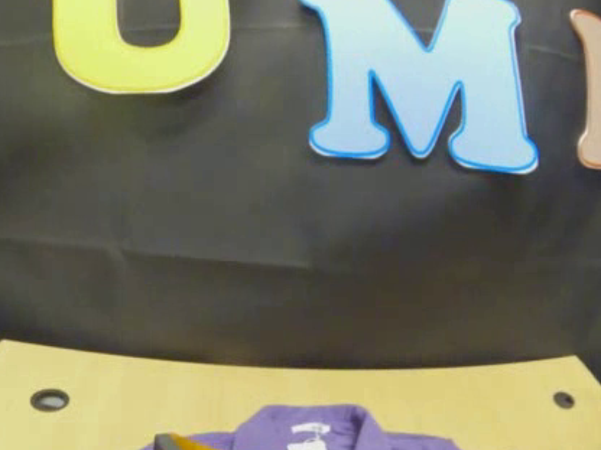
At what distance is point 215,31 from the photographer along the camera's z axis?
66.7 centimetres

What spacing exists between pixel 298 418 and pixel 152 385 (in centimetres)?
24.6

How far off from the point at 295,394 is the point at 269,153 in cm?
43.3

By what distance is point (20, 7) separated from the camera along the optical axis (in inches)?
24.08

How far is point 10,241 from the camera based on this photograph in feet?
2.248

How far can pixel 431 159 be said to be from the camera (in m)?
0.743

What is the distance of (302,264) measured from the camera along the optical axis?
0.758 m

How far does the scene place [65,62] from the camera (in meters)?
0.643

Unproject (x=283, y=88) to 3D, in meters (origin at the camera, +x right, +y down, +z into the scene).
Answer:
(-0.011, -0.232, 0.692)

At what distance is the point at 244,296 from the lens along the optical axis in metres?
0.757

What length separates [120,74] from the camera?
0.662 m

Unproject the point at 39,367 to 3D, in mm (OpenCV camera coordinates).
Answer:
(-409, 275, 637)

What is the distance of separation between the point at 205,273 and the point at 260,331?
0.496 ft

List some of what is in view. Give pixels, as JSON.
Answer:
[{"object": "desk", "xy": [428, 414]}]

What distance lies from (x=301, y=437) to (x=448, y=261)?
0.402 meters
